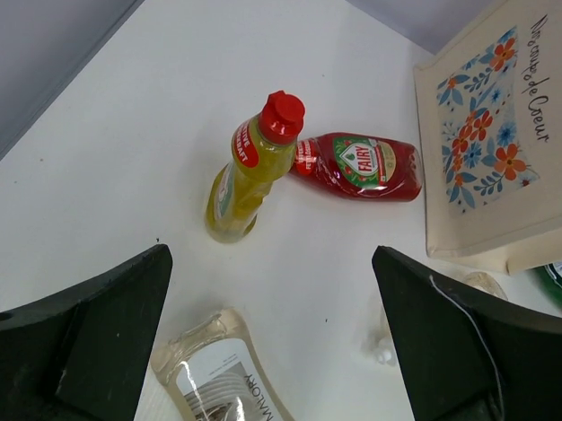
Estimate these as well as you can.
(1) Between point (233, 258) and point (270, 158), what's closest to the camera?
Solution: point (270, 158)
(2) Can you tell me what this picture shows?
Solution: Two dark gripper fingers reach over a white tabletop with a standing yellow bottle with a red cap, a red Fairy bottle on its side, a package labelled with the word Mayon, and a box with a floral print.
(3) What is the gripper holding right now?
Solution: Nothing, it appears empty.
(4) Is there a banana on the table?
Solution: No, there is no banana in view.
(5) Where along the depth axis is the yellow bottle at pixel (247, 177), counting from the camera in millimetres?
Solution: 264 mm
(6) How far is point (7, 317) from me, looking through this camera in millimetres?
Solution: 75 mm
